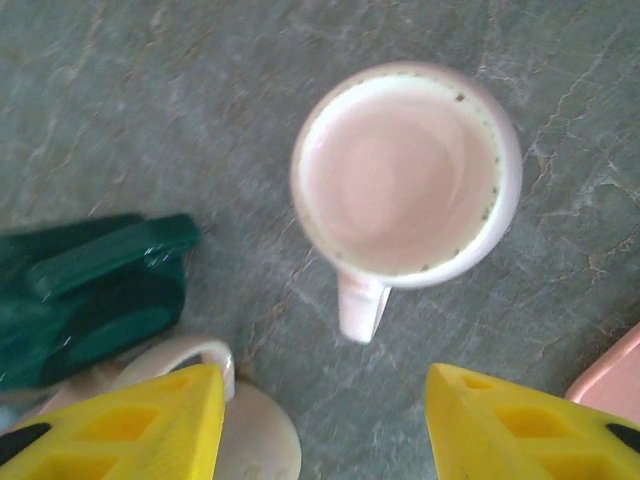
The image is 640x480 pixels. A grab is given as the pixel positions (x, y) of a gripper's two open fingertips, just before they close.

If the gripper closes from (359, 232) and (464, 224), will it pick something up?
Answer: No

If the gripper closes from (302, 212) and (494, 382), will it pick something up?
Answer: No

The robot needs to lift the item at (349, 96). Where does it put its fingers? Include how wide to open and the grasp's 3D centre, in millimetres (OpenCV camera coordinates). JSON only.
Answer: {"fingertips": [[295, 238], [546, 217]], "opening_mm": 79, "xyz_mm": [28, -3, 125]}

